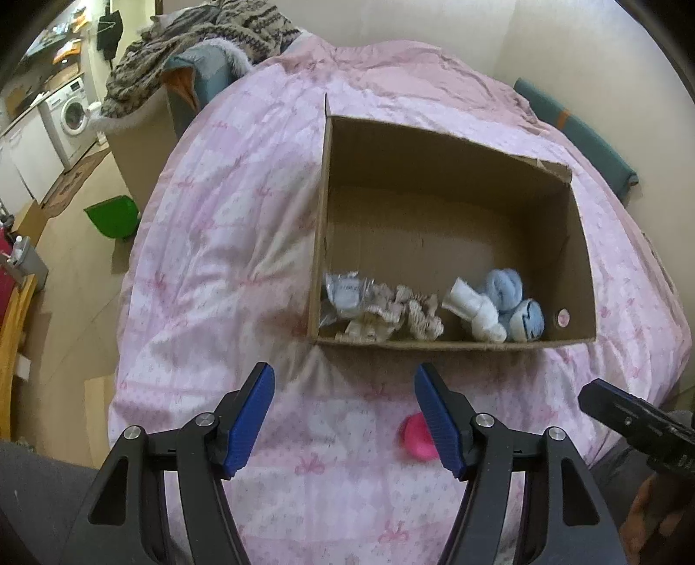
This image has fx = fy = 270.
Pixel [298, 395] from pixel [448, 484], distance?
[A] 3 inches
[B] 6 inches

B

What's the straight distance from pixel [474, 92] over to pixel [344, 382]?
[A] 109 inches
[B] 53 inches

B

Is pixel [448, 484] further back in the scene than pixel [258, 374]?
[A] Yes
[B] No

A

